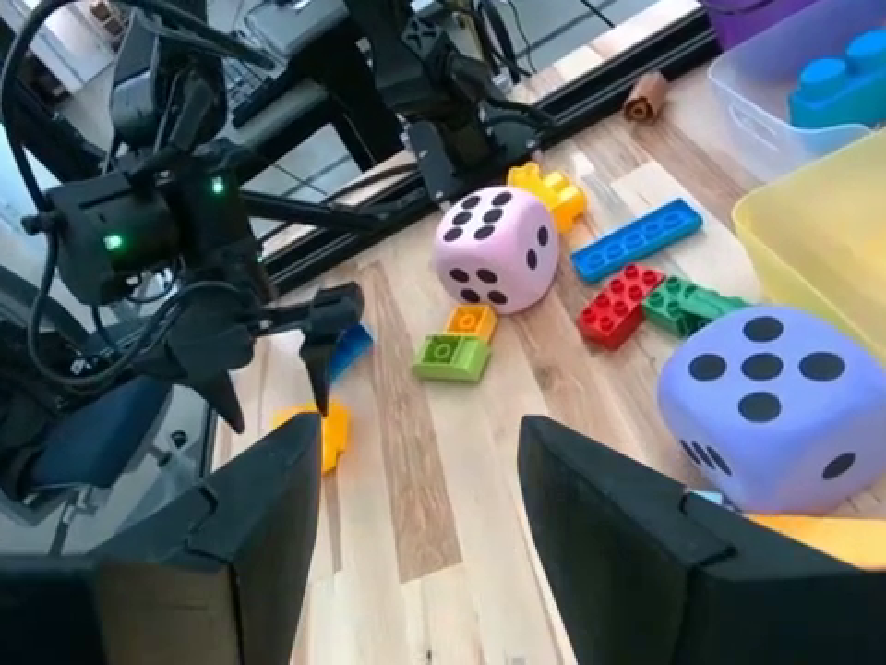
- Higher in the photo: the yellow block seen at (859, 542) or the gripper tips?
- the gripper tips
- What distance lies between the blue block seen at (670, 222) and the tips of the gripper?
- about 43.5 cm
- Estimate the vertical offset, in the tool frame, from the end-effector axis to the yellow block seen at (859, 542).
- 12.1 cm down
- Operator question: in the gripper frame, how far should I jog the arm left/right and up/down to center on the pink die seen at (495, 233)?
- 8.7 cm to the right, 3.3 cm down
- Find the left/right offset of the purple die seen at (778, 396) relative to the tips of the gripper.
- 17.7 cm to the right
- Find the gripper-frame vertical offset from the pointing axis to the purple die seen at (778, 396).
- 6.6 cm down
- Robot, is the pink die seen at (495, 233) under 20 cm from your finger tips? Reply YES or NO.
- NO
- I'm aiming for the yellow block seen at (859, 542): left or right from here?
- right
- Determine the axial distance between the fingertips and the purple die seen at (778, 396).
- about 15.1 cm
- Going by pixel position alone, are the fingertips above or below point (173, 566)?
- above
